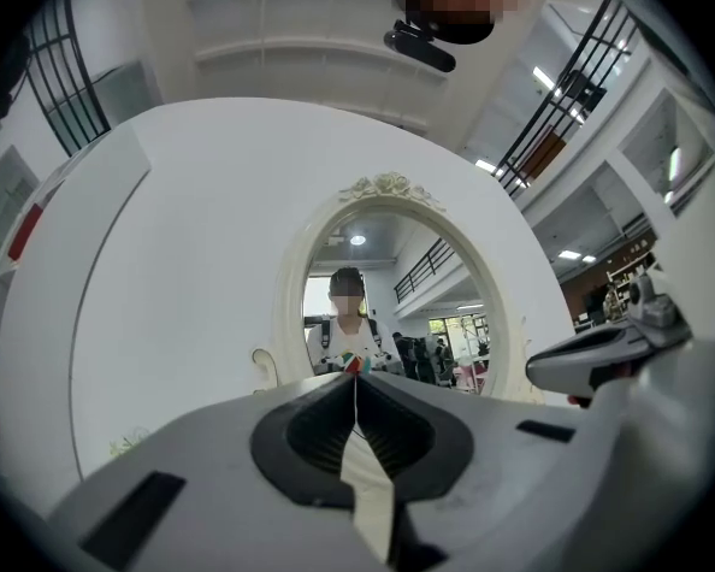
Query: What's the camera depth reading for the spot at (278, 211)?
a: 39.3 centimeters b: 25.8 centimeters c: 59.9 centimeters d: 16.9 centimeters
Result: a
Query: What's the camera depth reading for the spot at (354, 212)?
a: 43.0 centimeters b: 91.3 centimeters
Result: a
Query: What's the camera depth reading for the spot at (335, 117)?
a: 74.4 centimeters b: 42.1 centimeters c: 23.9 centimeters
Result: a
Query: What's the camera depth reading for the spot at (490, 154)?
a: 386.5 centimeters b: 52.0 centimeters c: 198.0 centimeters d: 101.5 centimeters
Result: a
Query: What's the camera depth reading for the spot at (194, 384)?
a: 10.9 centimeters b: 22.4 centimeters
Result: b
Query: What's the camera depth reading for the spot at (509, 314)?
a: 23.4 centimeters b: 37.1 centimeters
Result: b
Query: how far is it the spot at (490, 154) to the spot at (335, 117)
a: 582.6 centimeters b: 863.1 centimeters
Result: a
